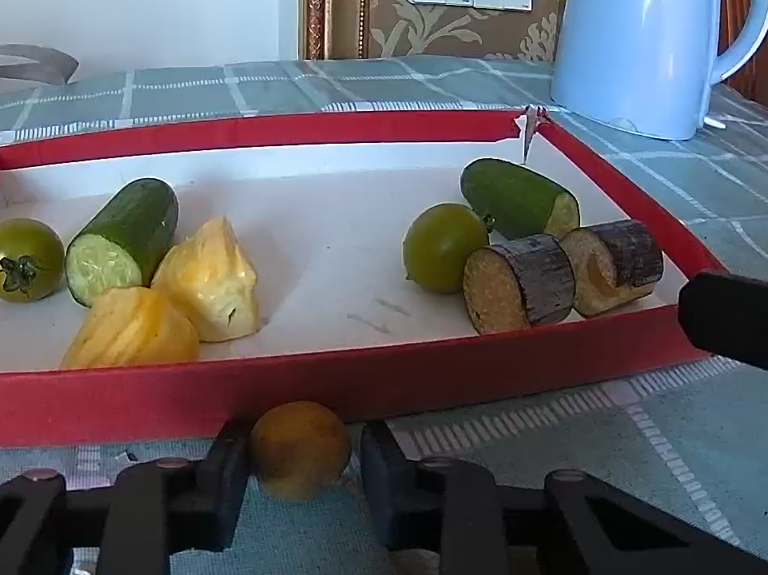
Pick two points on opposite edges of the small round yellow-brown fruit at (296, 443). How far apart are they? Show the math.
True size ≈ 2.4 cm
Edges: (275, 406), (322, 489)
Apparent size = √((322 - 275)² + (489 - 406)²) = 95 px
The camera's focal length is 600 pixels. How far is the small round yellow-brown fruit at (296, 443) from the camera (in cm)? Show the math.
Distance = focal length · true size / apparent size = 600 · 2.4 / 95 = 15.2 cm
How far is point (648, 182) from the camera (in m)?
0.354
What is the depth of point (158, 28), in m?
0.673
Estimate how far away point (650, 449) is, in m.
0.168
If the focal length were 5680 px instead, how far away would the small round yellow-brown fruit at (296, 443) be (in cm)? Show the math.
Distance = focal length · true size / apparent size = 5680 · 2.4 / 95 = 143.5 cm
